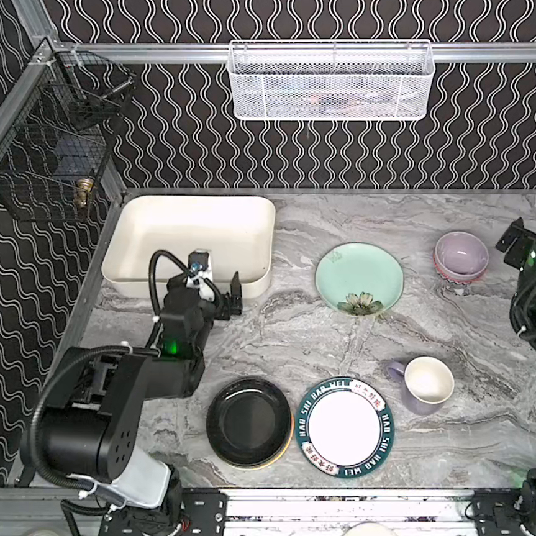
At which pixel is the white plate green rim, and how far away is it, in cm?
(346, 426), 85.4 cm
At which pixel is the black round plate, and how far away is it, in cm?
(240, 418), 84.4 cm
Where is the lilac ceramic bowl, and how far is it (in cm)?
(459, 256), 104.7 cm
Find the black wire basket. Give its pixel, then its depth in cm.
(46, 164), 94.9 cm
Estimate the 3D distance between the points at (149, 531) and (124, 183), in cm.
85.3
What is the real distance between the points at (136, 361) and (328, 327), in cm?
52.9
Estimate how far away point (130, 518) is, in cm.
69.2
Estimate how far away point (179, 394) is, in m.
0.670
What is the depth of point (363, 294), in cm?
101.8
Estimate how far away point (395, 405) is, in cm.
87.8
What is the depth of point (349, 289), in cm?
101.9
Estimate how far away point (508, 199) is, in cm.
120.8
